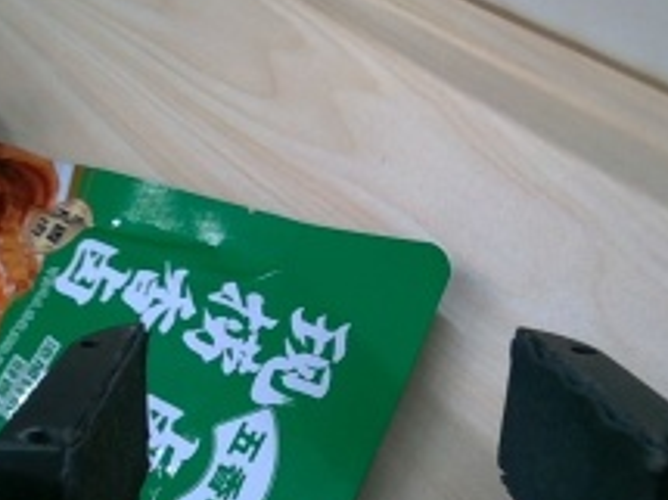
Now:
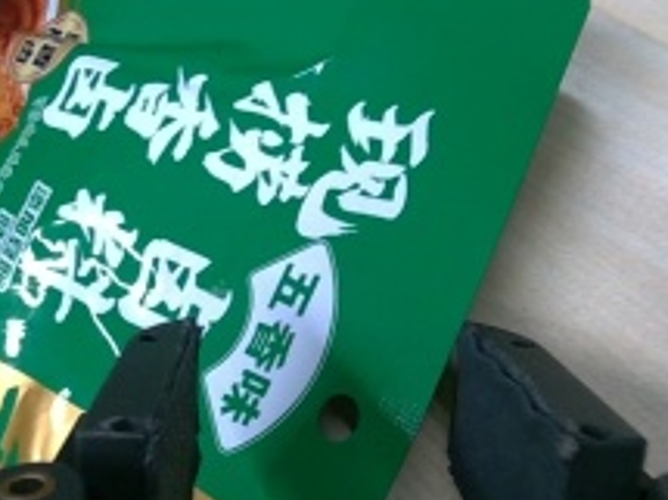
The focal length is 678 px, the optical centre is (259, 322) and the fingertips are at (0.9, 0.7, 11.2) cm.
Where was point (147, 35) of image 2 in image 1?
[141, 230]
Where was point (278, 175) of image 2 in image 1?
[238, 353]
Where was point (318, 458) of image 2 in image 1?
out of view
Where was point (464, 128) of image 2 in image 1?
[371, 339]
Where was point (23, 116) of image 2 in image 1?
[37, 281]
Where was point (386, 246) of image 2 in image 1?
[315, 417]
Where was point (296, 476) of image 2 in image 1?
out of view
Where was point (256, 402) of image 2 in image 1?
out of view
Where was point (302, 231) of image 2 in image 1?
[255, 398]
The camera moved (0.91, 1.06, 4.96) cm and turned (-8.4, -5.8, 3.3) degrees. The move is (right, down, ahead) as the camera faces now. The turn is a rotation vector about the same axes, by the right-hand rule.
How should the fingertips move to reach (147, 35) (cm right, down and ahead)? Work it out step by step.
Match in image 1: (141, 230)
Lens distortion: small
Corrected for the turn = (141, 230) rotated by (8.4, 5.8, -3.3) degrees = (200, 133)
Shift in y = 133 − 35 = 98 px
Pixels from centre = 133 − 322 = -189 px
Depth = (focal length × move down − pixels from centre × move ahead) ÷ shift = (678 × 1.06 − (-189) × 4.96) ÷ 98 = (718.68 − (-937.44)) ÷ 98 = 1656.12 ÷ 98 = 16.9 cm
Right of the camera = (x − centre x) × depth ÷ focal length = (147 − 259) × 16.9 ÷ 678 = -2.8 cm
Down from the camera = (y − centre y) × depth ÷ focal length = (35 − 322) × 16.9 ÷ 678 = -7.2 cm
Offset = (right, down, depth) − fingertips = (-2.8, -7.2, 16.9) − (0.9, 0.7, 11.2) = (-3.7, -7.9, 5.7) cm
Between the fingers? no
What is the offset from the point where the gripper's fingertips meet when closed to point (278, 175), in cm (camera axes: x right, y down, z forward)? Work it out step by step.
Match in image 1: (238, 353)
Lens distortion: small
Corrected for the turn = (238, 353) rotated by (8.4, 5.8, -3.3) degrees = (306, 252)
Shift in y = 252 − 175 = 77 px
Pixels from centre = 252 − 322 = -70 px
Depth = (focal length × move down − pixels from centre × move ahead) ÷ shift = (678 × 1.06 − (-70) × 4.96) ÷ 77 = (718.68 − (-347.2)) ÷ 77 = 1065.88 ÷ 77 = 13.8 cm
Right of the camera = (x − centre x) × depth ÷ focal length = (278 − 259) × 13.8 ÷ 678 = 0.4 cm
Down from the camera = (y − centre y) × depth ÷ focal length = (175 − 322) × 13.8 ÷ 678 = -3.0 cm
Offset = (right, down, depth) − fingertips = (0.4, -3.0, 13.8) − (0.9, 0.7, 11.2) = (-0.5, -3.7, 2.6) cm
Between the fingers? no
